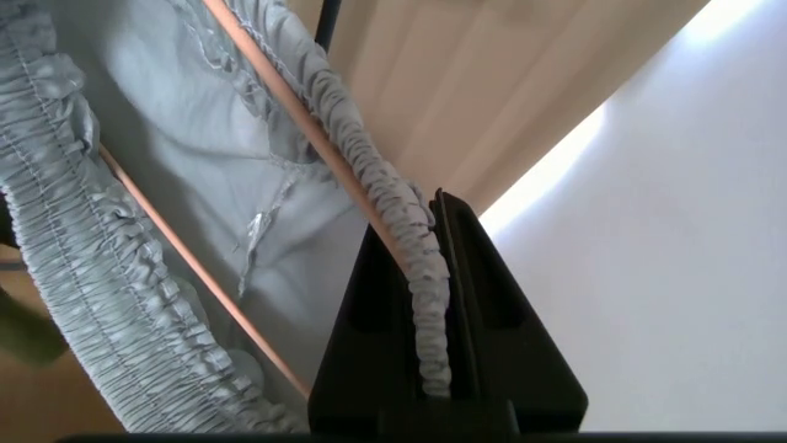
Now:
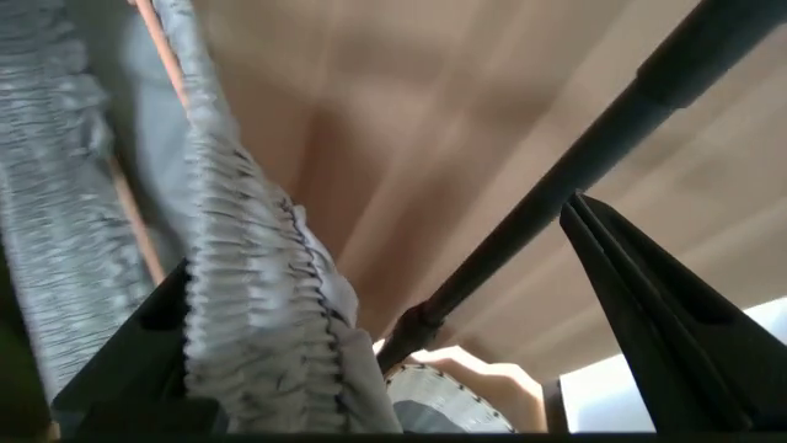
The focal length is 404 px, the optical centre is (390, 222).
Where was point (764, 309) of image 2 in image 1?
[588, 119]
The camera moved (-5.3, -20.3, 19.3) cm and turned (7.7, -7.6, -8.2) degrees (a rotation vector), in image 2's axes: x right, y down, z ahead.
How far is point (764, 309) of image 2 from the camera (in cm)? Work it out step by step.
Same point in image 1: (588, 119)
Lens distortion: small
Without the rotation = (588, 119) rotated by (-7.7, 7.6, 8.2) degrees = (664, 204)
Parallax in y = 204 - 309 = -105 px
Pixels from centre = 204 - 222 = -18 px
Depth = (focal length * move down - pixels from centre * move ahead) / parallax = (404 * (-20.3) - (-18) * 19.3) / (-105) = (-8201.2 - (-347.4)) / (-105) = -7853.8 / (-105) = 74.8 cm
